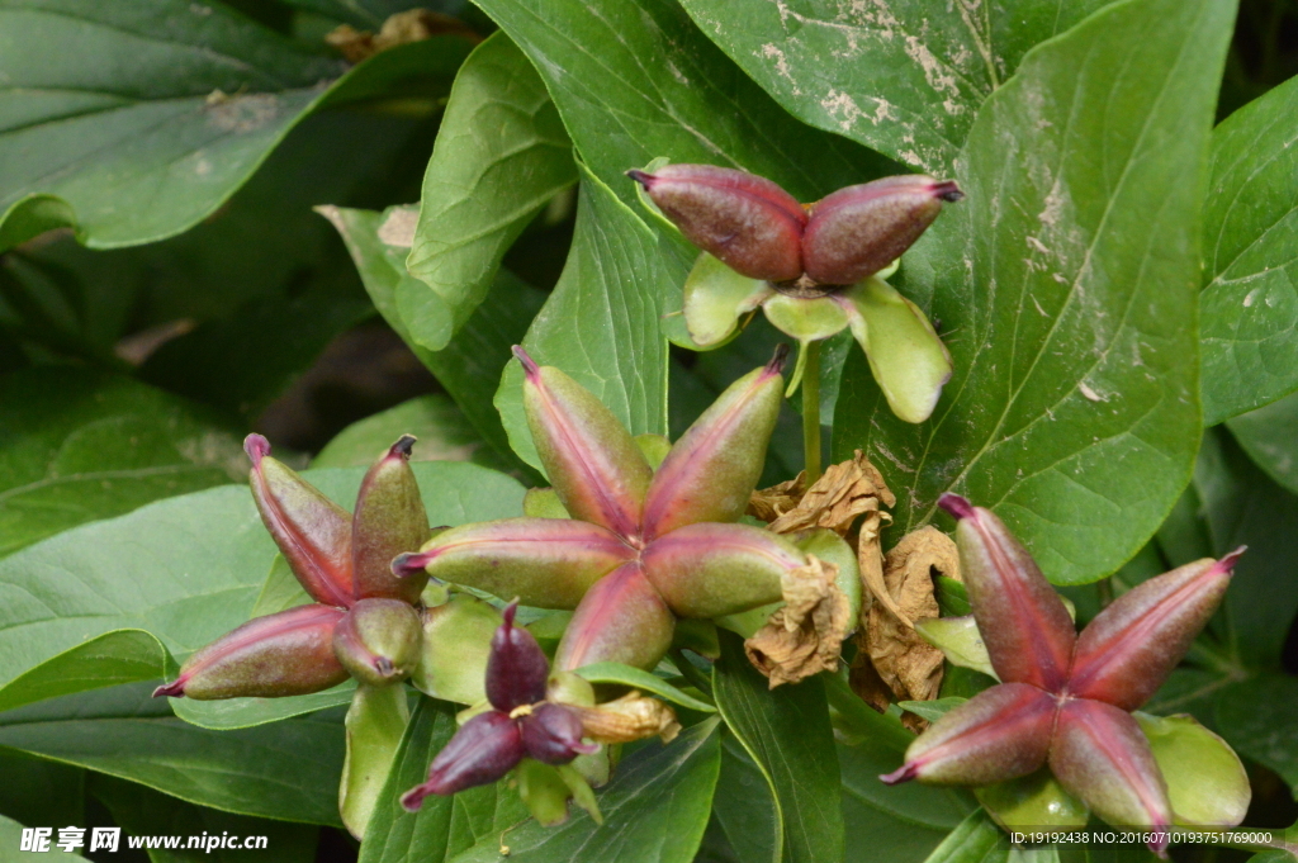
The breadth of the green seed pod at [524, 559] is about 11 millimeters.
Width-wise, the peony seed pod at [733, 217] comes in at 12 millimeters.
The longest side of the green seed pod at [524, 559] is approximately 31 millimeters.
